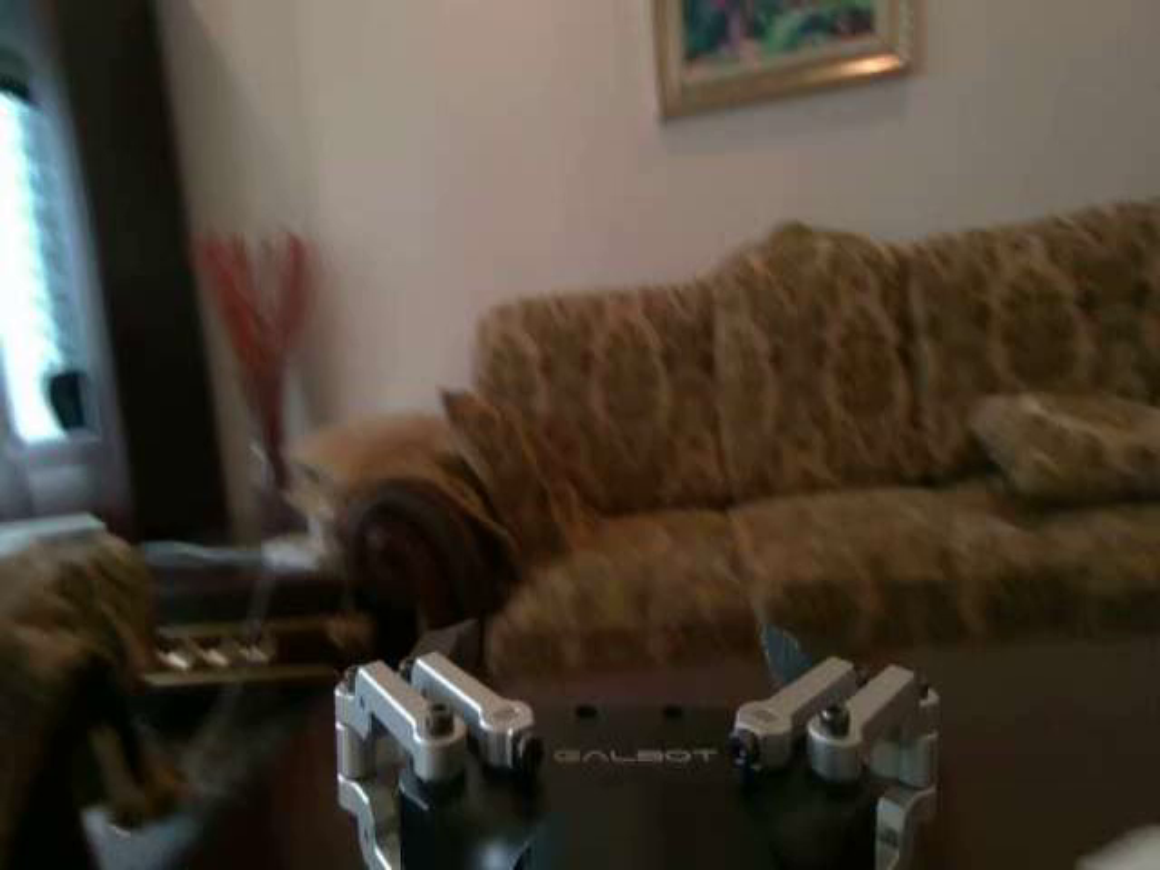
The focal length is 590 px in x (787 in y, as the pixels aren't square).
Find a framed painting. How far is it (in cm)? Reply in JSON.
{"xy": [727, 53], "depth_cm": 190.5}
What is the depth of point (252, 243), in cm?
219.3
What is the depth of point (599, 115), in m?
1.982
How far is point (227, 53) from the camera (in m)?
2.146
